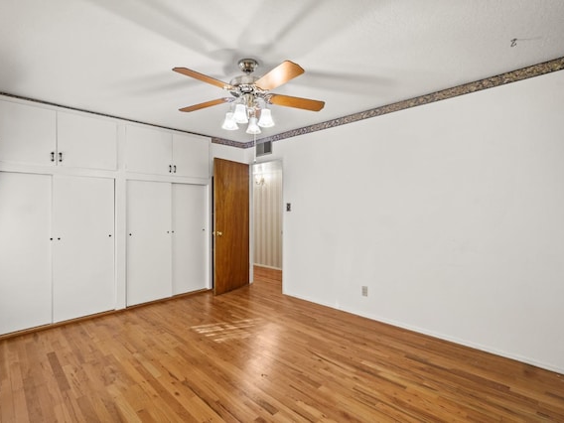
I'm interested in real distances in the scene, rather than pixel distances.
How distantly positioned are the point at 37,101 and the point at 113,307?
2.57 meters

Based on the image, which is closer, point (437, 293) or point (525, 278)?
point (525, 278)

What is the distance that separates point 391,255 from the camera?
3332 millimetres

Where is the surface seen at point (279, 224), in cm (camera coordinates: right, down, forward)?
(-6, 30, 646)

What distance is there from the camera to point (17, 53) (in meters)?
2.18

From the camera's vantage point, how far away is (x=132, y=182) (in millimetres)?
3878

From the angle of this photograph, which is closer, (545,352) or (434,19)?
(434,19)

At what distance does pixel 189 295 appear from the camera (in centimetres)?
443

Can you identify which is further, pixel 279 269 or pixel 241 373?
pixel 279 269

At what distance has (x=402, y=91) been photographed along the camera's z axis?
9.72 ft

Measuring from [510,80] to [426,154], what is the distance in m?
0.90

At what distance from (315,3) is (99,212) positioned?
3390 mm

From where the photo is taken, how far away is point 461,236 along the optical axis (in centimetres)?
283

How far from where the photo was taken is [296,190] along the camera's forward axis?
4.35 meters

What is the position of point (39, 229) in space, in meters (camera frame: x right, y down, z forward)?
(-2.71, 0.21, 3.15)

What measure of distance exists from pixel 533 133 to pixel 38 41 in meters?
3.94

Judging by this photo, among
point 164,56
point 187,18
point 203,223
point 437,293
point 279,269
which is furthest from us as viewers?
point 279,269

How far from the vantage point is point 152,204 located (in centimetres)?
407

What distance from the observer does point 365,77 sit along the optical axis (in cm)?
263

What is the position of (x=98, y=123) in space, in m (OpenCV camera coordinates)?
(-2.30, -1.10, 3.55)

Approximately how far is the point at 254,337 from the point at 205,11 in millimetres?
2831

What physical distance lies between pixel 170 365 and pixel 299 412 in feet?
3.95

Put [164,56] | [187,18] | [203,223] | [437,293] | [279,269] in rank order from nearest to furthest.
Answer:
1. [187,18]
2. [164,56]
3. [437,293]
4. [203,223]
5. [279,269]
